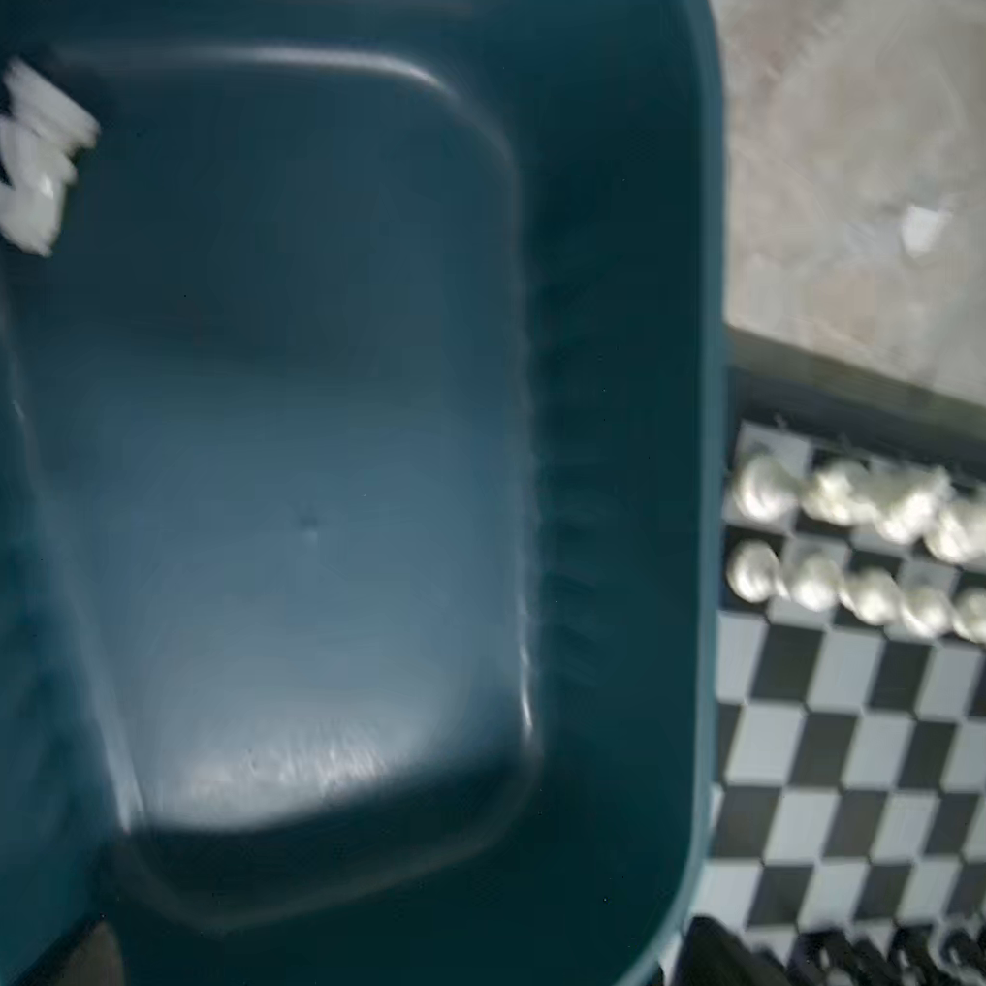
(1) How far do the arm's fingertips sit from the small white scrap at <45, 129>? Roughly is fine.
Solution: approximately 164 mm
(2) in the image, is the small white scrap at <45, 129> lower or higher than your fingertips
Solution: higher
